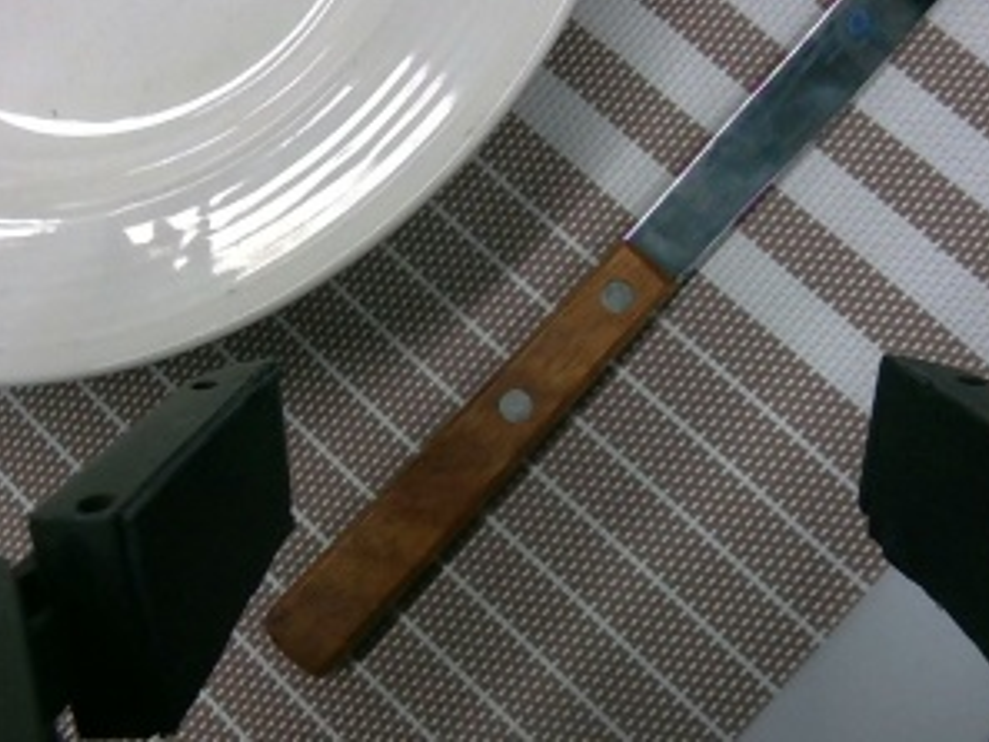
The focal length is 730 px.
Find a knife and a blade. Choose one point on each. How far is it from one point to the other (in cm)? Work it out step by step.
Knife: pixel (384, 550), depth ~ 13.2 cm
Blade: pixel (874, 14), depth ~ 14.2 cm
Gap across the image ~ 14.0 cm
Depth gap = 14.2 - 13.2 = 1.0 cm
Total distance = sqrt(gap across the image**2 + depth gap**2) = sqrt(14.0**2 + 1.0**2) = 14.0 cm
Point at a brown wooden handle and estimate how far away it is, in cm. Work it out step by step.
Position in the image: (424, 510)
Opposite edges: (286, 655), (655, 267)
Apparent span = sqrt((655 - 286)**2 + (655 - 267)**2) = 535 px
Physical span ~ 9.9 cm
Distance = focal length * physical span / apparent span = 730 * 9.9 / 535 = 13.5 cm
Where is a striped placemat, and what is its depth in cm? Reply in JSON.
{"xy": [957, 234], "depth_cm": 13.9}
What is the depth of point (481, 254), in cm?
14.6
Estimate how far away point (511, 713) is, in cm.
13.8
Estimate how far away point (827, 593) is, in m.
0.14
